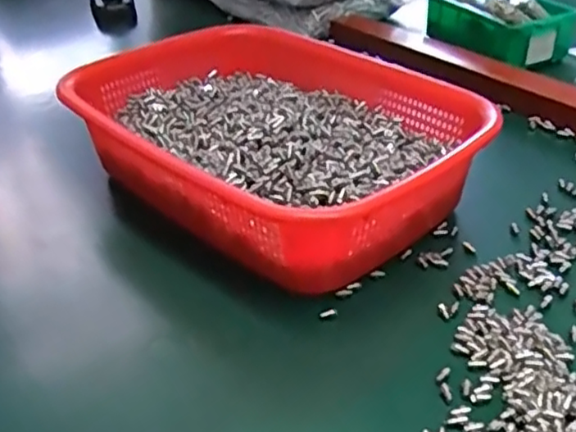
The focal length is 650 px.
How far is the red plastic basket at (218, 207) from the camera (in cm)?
47.8
